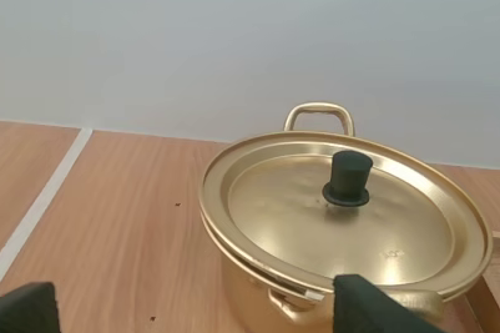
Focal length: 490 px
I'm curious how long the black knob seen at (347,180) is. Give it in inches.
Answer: roughly 1.3 in
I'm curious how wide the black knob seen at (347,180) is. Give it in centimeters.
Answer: roughly 2.1 cm
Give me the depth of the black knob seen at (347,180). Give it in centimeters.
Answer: roughly 26.9 cm
